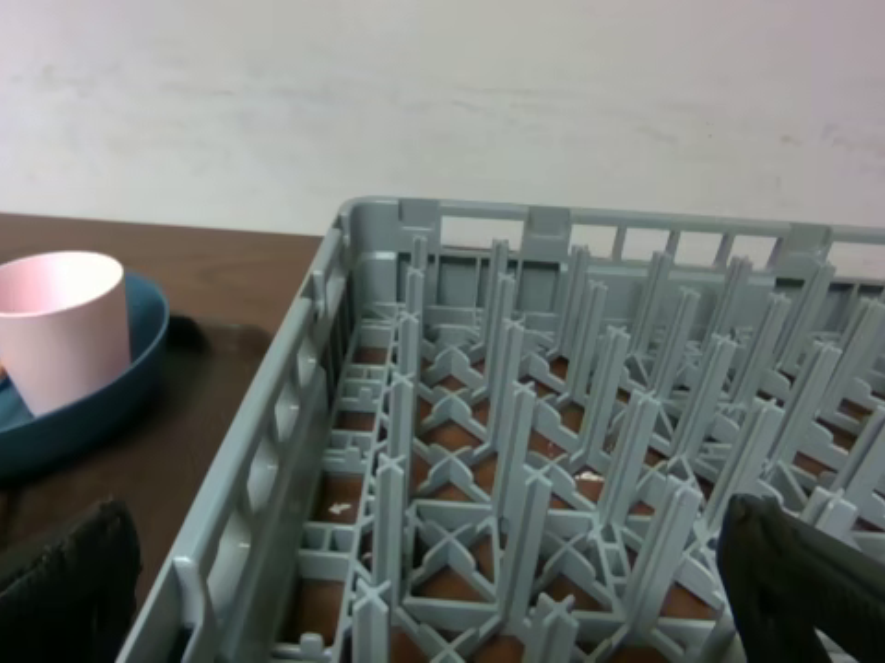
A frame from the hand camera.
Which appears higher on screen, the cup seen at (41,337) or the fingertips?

the cup seen at (41,337)

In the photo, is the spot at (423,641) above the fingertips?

no

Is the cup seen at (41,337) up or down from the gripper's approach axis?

down

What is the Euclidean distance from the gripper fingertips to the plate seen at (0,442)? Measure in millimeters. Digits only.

274

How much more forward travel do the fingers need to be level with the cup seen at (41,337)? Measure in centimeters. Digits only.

20.3

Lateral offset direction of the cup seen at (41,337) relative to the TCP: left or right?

left

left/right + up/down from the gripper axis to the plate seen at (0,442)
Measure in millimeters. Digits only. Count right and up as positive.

(-199, -96)

